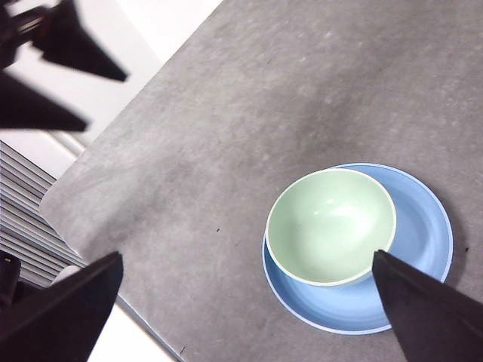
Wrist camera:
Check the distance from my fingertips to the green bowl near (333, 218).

Around 305 millimetres.

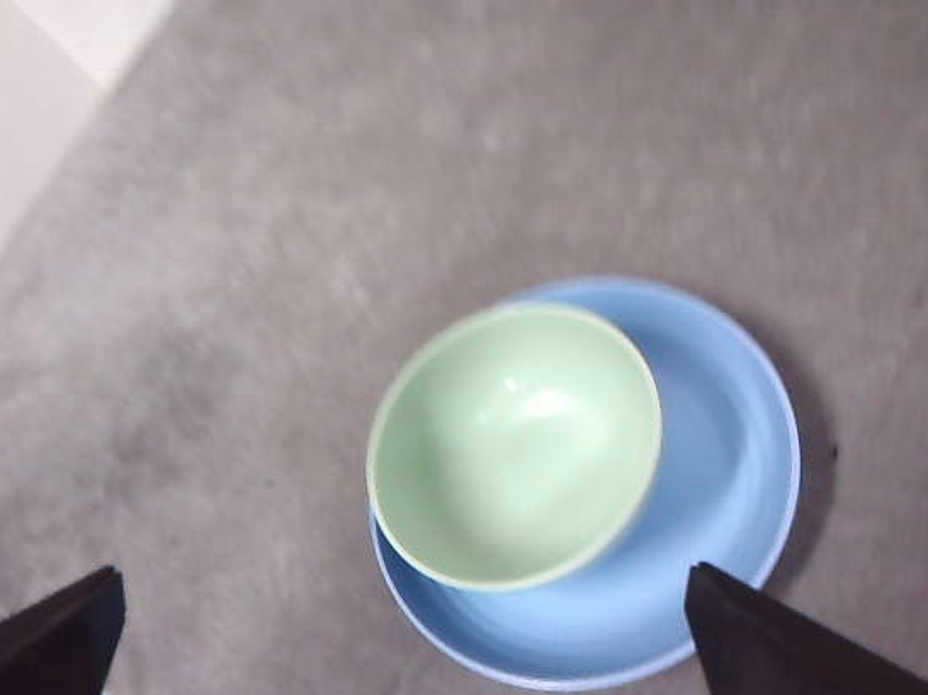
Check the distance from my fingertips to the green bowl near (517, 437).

Around 273 millimetres.

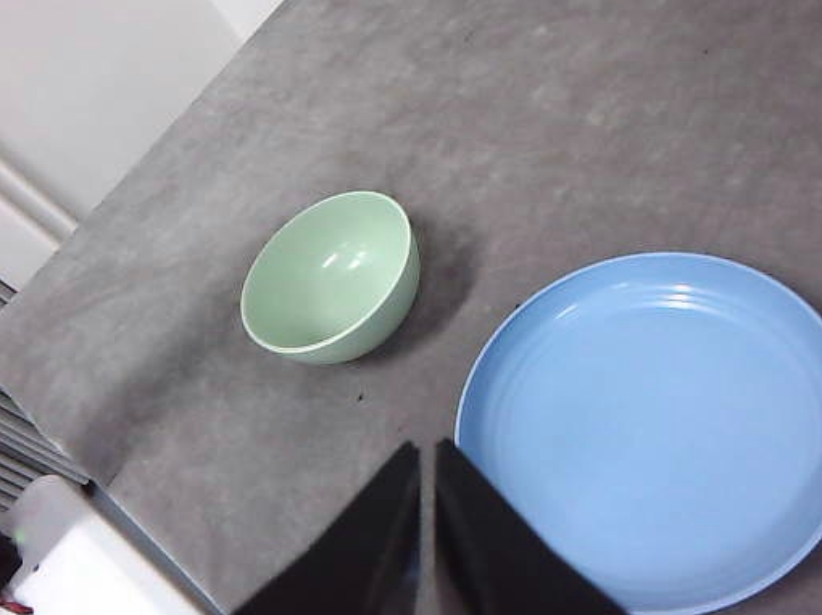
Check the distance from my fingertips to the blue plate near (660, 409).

Around 294 millimetres.

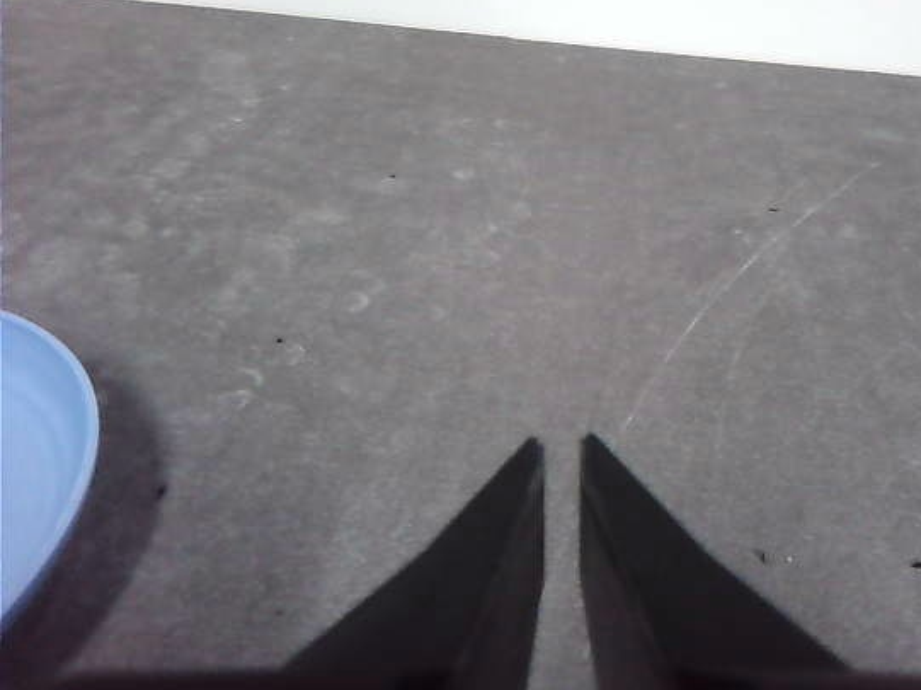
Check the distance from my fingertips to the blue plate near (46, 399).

Around 220 millimetres.

